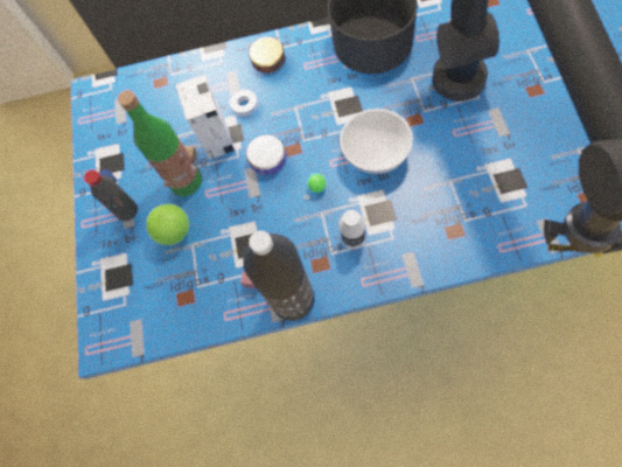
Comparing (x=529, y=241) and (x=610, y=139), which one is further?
(x=529, y=241)

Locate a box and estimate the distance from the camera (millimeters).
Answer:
(205,117), 1042 millimeters

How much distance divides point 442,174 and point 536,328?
1030 millimetres

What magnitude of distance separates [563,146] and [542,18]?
46.3cm

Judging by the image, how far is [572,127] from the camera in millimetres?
1097

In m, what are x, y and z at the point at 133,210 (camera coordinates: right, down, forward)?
(-0.379, -0.049, 1.126)

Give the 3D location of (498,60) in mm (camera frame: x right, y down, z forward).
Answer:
(435, -401, 1185)

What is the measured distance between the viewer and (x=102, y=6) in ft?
4.879

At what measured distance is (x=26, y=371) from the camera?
2.012 meters

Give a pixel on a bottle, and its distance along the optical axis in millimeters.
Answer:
(111,195), 1041 millimeters

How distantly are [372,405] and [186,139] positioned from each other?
3.724 ft

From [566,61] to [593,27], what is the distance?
0.164ft

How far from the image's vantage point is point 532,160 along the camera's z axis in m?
1.079

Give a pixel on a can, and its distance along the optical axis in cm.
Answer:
[266,154], 111.9 cm

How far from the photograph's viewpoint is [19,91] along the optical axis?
8.154ft

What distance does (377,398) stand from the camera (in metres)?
1.823

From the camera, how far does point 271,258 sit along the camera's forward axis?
76.4cm

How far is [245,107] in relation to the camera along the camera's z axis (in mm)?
1192

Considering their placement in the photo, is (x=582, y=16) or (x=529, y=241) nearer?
(x=582, y=16)
